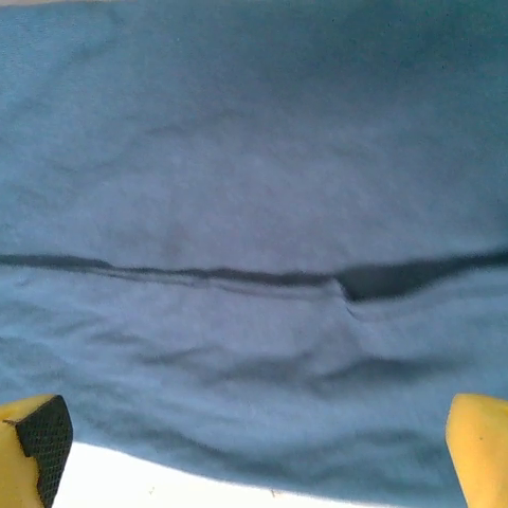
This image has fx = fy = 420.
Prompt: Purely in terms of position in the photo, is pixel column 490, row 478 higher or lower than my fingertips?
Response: lower

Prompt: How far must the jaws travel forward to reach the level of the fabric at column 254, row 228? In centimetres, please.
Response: roughly 8.7 centimetres

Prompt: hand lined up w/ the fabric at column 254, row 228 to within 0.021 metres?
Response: yes

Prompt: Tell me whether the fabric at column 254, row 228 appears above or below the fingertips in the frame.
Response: above

